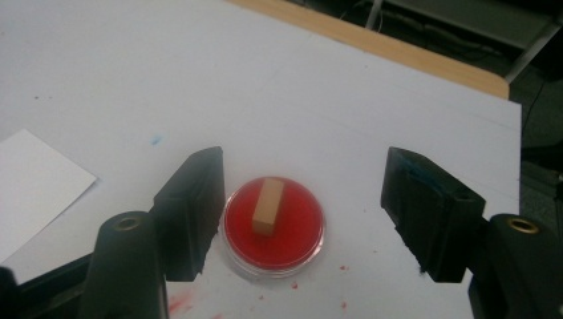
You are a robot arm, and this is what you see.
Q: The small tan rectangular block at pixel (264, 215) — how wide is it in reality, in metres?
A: The small tan rectangular block at pixel (264, 215) is approximately 0.015 metres in width.
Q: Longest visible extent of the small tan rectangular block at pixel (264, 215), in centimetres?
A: A ruler laid along the small tan rectangular block at pixel (264, 215) would read about 3.9 centimetres.
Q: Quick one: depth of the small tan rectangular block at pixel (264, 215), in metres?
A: The distance from the camera to the small tan rectangular block at pixel (264, 215) is 0.194 metres.
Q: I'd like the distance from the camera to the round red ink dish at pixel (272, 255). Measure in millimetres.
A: The distance between the lens and the round red ink dish at pixel (272, 255) is 201 millimetres.
